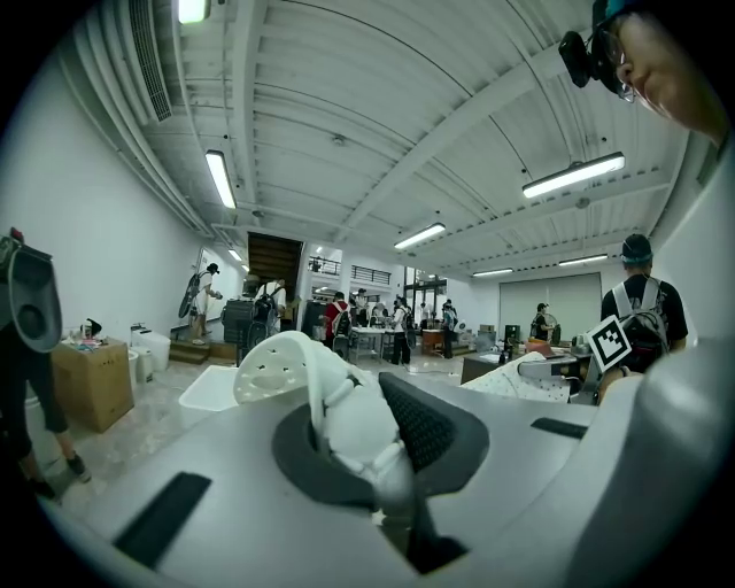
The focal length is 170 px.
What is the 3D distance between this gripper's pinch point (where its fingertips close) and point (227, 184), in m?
2.588

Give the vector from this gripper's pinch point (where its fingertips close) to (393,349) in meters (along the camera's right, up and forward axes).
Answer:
(0.548, -1.322, 3.926)

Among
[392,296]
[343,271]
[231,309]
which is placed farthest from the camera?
[392,296]

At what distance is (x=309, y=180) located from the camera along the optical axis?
2.073m

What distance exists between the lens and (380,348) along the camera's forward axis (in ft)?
13.687

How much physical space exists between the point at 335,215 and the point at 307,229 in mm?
935

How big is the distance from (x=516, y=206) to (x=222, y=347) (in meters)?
5.471

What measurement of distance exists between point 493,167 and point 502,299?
208.72 inches

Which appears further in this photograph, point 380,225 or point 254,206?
point 380,225

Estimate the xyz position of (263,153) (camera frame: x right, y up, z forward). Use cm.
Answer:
(-124.4, 163.1, 150.7)

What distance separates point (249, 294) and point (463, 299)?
640.5 cm

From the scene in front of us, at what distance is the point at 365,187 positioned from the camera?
7.199 feet

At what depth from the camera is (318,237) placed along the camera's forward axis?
12.246ft

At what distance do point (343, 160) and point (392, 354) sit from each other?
4.060 meters

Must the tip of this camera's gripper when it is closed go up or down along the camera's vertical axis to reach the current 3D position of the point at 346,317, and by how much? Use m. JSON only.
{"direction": "down", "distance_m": 0.363}

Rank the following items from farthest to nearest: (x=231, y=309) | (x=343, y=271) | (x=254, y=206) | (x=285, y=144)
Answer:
1. (x=343, y=271)
2. (x=231, y=309)
3. (x=254, y=206)
4. (x=285, y=144)

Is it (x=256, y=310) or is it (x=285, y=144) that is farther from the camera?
(x=256, y=310)

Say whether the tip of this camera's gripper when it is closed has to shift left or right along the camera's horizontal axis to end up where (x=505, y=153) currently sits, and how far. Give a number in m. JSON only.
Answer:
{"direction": "right", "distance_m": 1.386}

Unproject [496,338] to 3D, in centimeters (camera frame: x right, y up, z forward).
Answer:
(450.8, -162.8, 528.9)

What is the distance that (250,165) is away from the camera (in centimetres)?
152.9

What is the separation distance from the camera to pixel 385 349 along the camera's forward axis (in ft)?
13.927

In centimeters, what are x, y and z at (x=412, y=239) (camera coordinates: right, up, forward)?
(75.8, 94.9, 296.3)

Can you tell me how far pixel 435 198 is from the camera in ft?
7.320

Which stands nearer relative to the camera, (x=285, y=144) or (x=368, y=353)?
(x=285, y=144)

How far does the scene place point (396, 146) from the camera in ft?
4.819

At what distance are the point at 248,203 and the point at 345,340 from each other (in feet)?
8.961

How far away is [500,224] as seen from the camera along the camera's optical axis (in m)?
2.357
